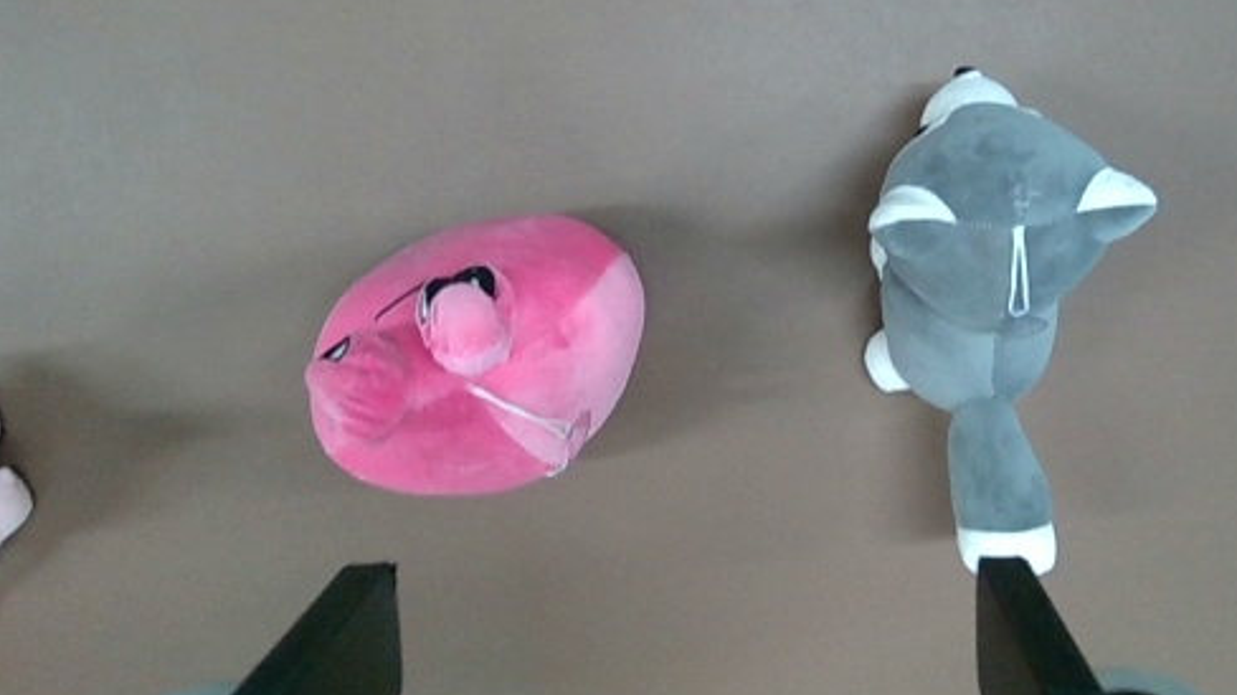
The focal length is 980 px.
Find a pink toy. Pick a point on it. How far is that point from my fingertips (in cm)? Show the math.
Where the fingertips would meet: pixel (689, 577), depth ≈ 16.4 cm
Pink toy: pixel (470, 366), depth ≈ 43.1 cm
Ahead = object depth - fingertip depth = 43.1 - 16.4 = 26.7 cm
Right of the fingertips ≈ -11.4 cm
Down from the fingertips ≈ 0.5 cm
Straight-line distance = √(ahead² + right² + down²) = √(26.7² + (-11.4)² + 0.5²) = 29.0 cm
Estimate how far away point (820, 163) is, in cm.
61.2
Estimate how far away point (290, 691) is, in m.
0.114
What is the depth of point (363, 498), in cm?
62.6
